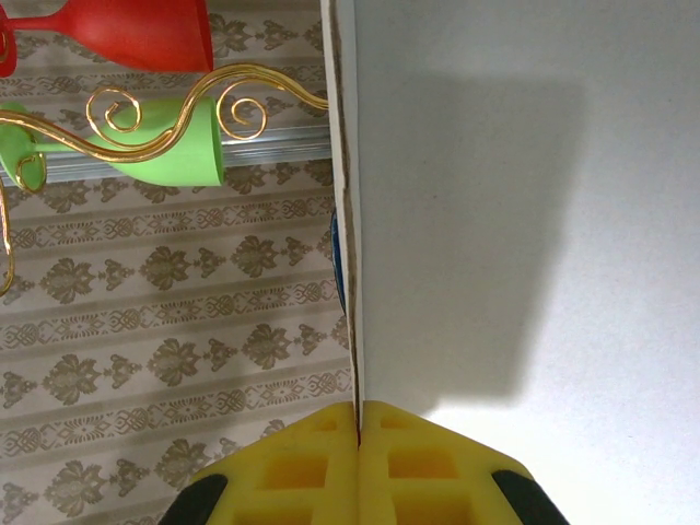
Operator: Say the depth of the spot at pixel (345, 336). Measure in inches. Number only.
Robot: 26.3
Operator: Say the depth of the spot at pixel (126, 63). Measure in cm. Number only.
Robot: 34.9
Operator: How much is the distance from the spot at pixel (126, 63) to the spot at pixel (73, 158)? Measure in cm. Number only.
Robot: 36.5
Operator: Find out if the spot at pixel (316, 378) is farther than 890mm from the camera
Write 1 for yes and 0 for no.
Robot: 0
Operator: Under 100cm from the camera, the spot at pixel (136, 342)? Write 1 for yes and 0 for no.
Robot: 1
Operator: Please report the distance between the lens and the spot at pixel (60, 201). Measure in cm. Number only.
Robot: 64.2
